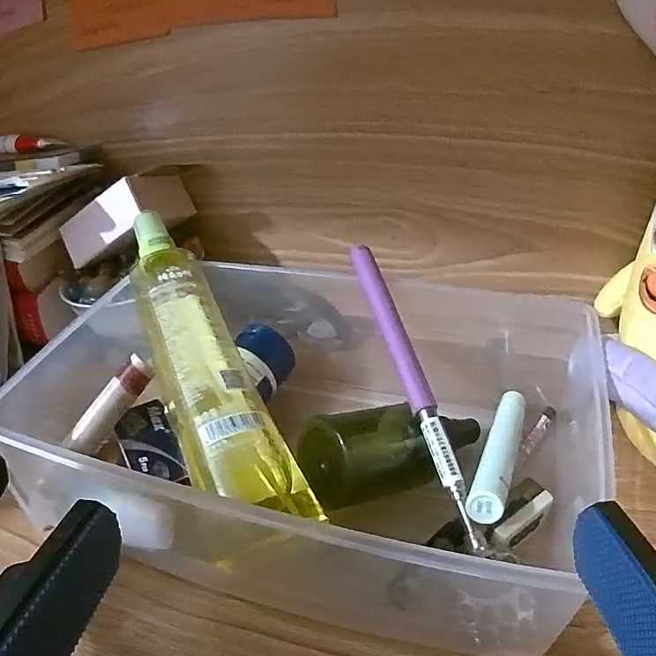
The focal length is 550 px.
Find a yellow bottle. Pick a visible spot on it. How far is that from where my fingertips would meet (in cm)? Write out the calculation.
Where the fingertips would meet: at (348, 507), depth ≈ 12.9 cm
Yellow bottle: at (232, 444), depth ≈ 22.0 cm
Forward = object depth − fingertip depth = 22.0 − 12.9 = 9.1 cm
Right of the fingertips ≈ -4.7 cm
Down from the fingertips ≈ 0.0 cm
Distance = √(forward² + right² + down²) = √(9.1² + (-4.7)² + 0.0²) = 10.2 cm
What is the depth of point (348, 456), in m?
0.221
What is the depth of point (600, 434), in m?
0.185
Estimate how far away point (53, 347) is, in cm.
24.3
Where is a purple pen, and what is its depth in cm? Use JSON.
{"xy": [369, 277], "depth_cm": 26.8}
